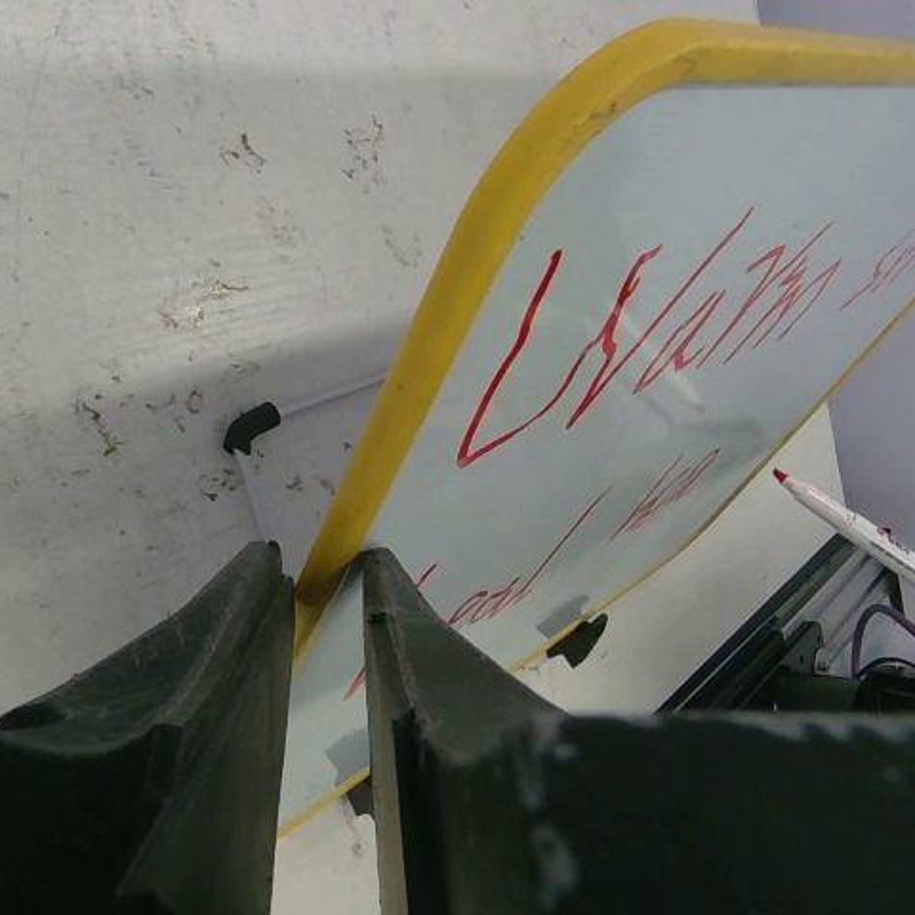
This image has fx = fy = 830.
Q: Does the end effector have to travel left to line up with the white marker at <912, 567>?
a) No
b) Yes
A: a)
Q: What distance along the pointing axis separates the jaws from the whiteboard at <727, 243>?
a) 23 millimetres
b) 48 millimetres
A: b)
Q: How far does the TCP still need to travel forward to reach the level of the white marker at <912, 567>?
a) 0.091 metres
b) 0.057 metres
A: a)
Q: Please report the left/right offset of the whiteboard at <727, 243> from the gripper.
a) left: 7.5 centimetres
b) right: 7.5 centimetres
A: b)
